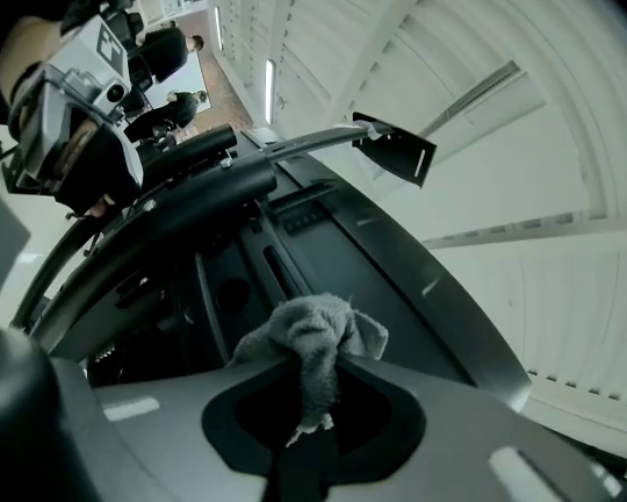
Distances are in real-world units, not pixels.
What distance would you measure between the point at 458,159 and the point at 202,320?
133.3 cm

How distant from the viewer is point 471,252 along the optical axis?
1.102m

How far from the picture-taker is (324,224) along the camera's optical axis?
0.299m

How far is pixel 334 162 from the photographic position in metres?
2.491

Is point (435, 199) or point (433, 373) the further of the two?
point (435, 199)

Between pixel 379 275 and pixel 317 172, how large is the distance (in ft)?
1.020

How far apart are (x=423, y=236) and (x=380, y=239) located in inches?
54.82

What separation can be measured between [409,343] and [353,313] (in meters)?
0.134

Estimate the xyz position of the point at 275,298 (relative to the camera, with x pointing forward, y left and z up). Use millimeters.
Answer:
(135, 30, -37)

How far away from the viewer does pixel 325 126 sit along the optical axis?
1.986m

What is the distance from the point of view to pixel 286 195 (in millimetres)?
291

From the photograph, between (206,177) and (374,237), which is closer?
(206,177)

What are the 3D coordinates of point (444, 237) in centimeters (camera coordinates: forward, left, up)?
(120.5, -104.2, 11.9)

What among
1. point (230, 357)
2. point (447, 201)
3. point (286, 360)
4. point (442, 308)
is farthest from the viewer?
point (447, 201)

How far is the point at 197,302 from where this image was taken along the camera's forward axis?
0.445 ft

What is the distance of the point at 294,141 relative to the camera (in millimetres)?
291

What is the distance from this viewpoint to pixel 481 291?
1.170 metres

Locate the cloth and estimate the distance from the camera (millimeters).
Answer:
[314, 332], 93 millimeters
